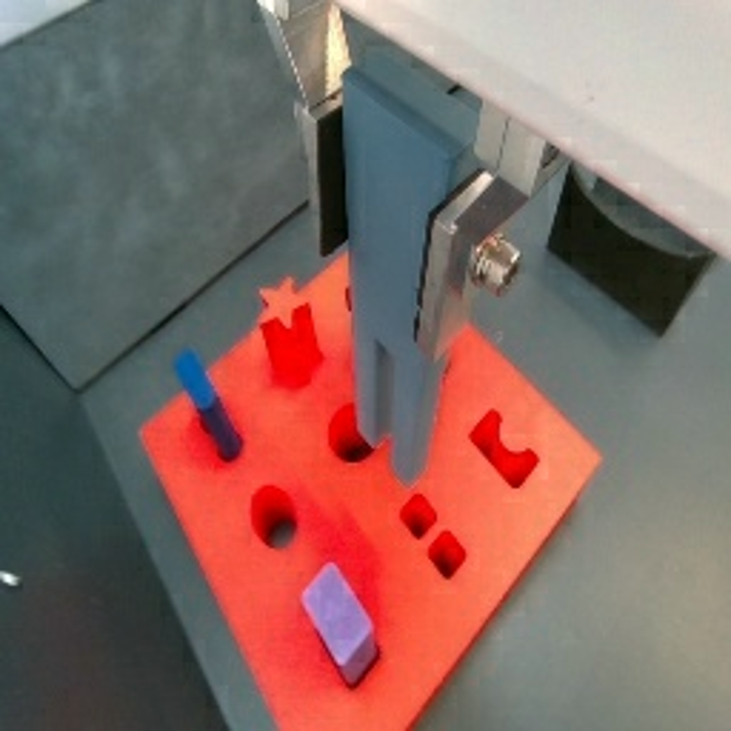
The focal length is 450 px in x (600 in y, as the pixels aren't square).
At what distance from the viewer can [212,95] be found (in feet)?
1.444

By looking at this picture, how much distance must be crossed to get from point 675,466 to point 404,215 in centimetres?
31.8

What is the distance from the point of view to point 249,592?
10.69 inches

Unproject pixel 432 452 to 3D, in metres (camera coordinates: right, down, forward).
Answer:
(0.051, 0.043, 0.303)

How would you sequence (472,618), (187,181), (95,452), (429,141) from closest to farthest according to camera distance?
(429,141), (472,618), (95,452), (187,181)

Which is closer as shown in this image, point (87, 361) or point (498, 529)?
point (498, 529)

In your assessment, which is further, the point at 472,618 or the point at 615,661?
the point at 615,661

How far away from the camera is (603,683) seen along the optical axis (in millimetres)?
280

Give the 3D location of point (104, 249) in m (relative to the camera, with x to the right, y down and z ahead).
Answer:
(-0.232, -0.082, 0.408)

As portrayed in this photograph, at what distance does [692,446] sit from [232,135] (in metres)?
0.458

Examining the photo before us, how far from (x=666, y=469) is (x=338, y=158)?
1.078 feet

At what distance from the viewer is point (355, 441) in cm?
34.9

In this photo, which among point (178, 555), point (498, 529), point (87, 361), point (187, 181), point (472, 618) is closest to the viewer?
point (472, 618)

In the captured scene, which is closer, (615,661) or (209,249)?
(615,661)

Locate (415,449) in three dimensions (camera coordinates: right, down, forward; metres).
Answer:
(0.027, 0.028, 0.205)

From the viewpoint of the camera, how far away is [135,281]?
42.1 cm

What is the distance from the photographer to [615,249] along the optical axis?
0.386 meters

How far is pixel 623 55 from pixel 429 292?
68mm

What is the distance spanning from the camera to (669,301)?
0.367 meters

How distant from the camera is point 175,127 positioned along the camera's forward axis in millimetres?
428

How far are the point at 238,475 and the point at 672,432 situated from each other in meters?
0.332

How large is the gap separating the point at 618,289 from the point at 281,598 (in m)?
0.349

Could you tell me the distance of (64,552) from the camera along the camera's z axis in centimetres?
26.6
